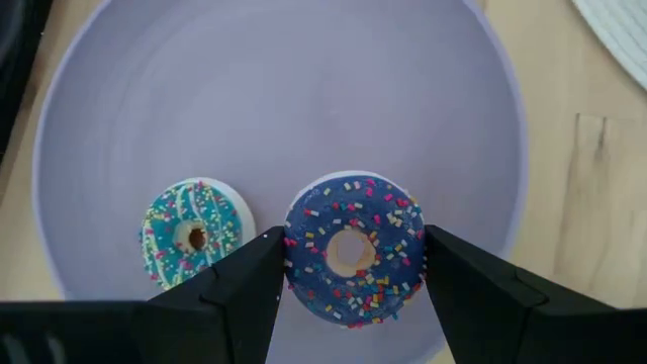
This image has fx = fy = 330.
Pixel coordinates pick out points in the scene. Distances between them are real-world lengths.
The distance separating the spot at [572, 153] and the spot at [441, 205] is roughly 5.7cm.
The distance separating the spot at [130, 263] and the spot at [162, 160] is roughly 4.4cm.
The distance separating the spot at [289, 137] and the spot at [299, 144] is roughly 0.5cm.
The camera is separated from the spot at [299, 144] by 13.6cm.
